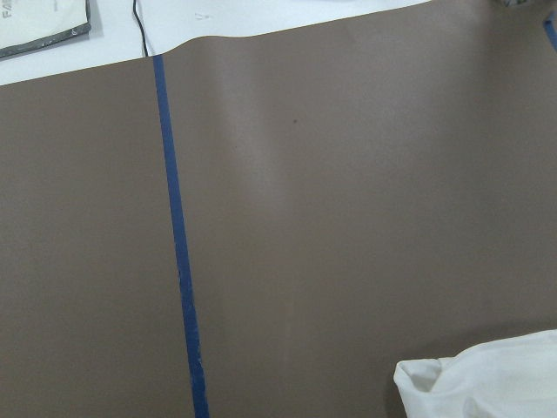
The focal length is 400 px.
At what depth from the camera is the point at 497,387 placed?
0.274 m

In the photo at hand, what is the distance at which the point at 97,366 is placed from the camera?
0.302m

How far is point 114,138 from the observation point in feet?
1.258

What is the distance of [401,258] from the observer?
1.061ft

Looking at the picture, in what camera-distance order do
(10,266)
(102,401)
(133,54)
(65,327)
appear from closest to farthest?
(102,401) → (65,327) → (10,266) → (133,54)

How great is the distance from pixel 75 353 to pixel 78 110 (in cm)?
23.1

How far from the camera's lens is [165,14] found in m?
0.595

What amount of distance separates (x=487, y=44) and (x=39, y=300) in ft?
1.563

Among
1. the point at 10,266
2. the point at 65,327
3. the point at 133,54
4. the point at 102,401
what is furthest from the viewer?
the point at 133,54

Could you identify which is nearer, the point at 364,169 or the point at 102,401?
the point at 102,401

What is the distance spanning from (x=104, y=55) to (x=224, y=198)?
1.171 feet

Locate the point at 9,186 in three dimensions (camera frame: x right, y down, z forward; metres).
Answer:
(-0.246, -0.022, 0.368)

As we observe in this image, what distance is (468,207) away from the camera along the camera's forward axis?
338mm

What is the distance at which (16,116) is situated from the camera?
15.75 inches

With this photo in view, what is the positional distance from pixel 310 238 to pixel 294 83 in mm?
163

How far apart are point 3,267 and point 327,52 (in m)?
0.357

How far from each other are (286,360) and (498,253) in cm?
18.6

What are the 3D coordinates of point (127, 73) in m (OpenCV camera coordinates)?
(-0.155, -0.141, 0.415)

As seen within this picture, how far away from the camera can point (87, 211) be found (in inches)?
13.96

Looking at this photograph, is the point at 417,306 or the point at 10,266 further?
the point at 10,266

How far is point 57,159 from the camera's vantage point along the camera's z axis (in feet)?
1.238

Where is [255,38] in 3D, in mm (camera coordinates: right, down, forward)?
(-25, -181, 425)
